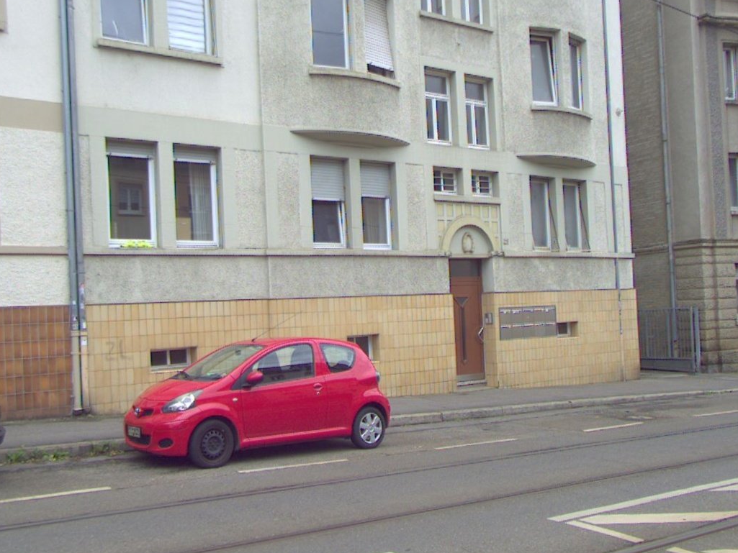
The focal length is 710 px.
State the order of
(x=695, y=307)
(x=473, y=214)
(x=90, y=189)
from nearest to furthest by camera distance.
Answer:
(x=90, y=189) → (x=473, y=214) → (x=695, y=307)

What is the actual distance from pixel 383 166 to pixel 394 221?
1.12m

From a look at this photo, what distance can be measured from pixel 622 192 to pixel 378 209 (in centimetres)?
772

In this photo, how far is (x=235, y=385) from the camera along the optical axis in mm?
8234

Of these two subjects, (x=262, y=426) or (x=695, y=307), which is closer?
(x=262, y=426)

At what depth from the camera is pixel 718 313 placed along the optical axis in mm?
22354

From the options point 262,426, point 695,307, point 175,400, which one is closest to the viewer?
point 175,400

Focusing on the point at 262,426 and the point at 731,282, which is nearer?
the point at 262,426

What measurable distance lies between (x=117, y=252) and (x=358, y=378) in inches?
181

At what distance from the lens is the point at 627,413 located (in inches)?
488

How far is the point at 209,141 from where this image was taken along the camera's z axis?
1229 cm

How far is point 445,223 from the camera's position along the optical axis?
15.4m

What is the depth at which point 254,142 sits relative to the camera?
1280 cm

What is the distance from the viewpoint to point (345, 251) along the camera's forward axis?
13.8 meters

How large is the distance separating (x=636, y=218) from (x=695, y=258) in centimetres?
227

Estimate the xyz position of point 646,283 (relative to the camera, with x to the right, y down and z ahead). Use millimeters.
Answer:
(8643, 245, 23283)

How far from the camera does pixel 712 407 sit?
13013 millimetres

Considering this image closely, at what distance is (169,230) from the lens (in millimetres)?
11708

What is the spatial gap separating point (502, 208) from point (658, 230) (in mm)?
8757

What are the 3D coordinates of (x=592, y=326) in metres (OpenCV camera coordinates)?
(5.45, 1.20, 18.06)

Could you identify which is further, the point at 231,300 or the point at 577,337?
the point at 577,337

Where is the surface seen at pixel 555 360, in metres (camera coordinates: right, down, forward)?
(4.36, 1.92, 17.22)

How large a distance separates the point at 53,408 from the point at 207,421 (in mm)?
3833
